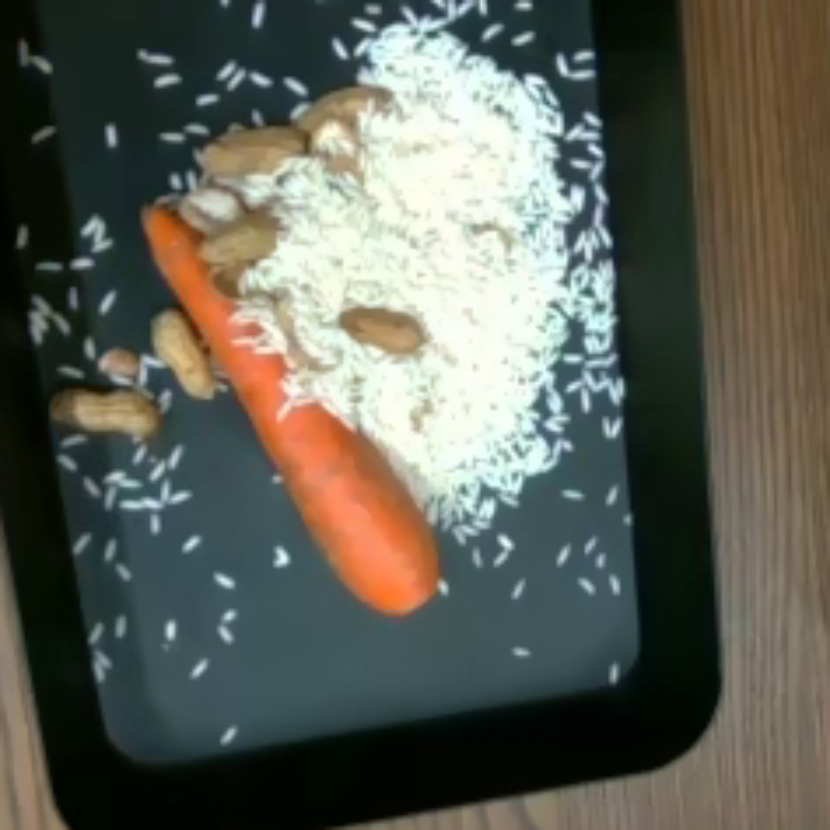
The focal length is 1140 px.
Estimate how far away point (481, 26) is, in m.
0.313
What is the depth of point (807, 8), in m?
0.330
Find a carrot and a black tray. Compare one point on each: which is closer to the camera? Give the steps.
Carrot: pixel (365, 523), depth: about 31.1 cm
Black tray: pixel (358, 716), depth: about 34.5 cm
Compare the depths: 31.1 < 34.5
Closer to the camera: carrot
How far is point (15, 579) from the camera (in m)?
0.314
